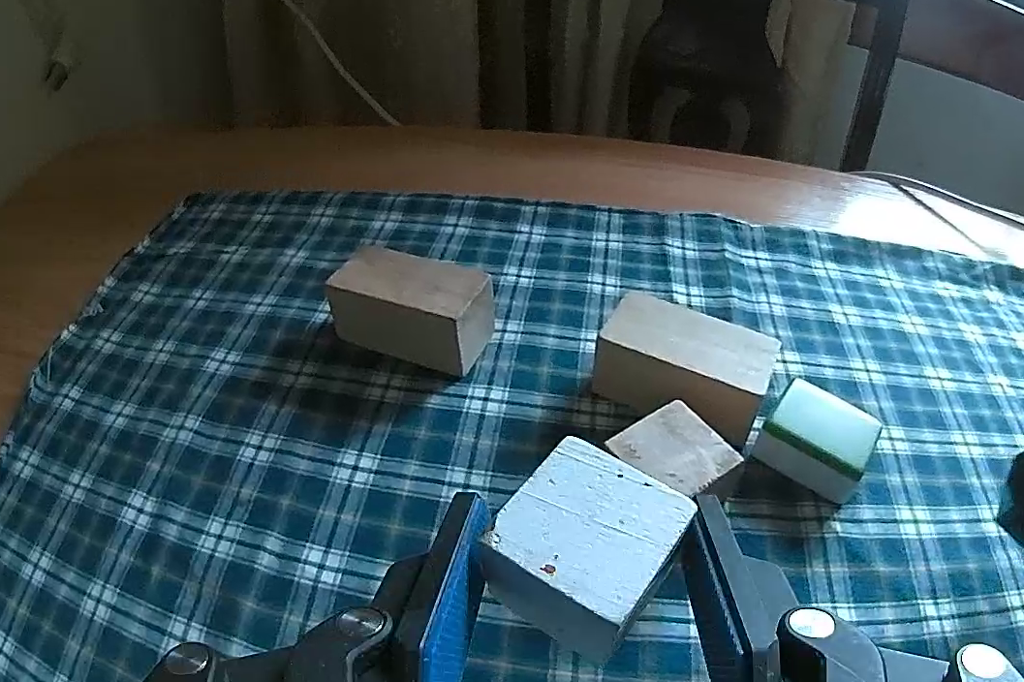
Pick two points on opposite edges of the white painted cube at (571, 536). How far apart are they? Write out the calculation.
Real span ≈ 3.1 cm
Edge pixels: (511, 496), (654, 592)
Span in the image = √((654 - 511)² + (592 - 496)²) = 172 px
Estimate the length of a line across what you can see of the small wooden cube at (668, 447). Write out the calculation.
Real span ≈ 2.9 cm
Edge pixels: (639, 420), (712, 487)
Span in the image = √((712 - 639)² + (487 - 420)²) = 99 px
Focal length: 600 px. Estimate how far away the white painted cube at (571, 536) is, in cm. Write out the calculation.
Distance = focal length × real span / span in the image = 600 × 3.1 / 172 = 10.8 cm
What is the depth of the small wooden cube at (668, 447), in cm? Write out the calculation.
Distance = focal length × real span / span in the image = 600 × 2.9 / 99 = 17.6 cm
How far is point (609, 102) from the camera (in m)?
0.597
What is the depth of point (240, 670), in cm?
6.6
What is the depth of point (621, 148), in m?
0.392
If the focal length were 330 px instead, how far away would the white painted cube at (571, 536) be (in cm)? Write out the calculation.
Distance = focal length × real span / span in the image = 330 × 3.1 / 172 = 5.9 cm
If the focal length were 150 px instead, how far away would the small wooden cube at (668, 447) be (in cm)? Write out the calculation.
Distance = focal length × real span / span in the image = 150 × 2.9 / 99 = 4.4 cm
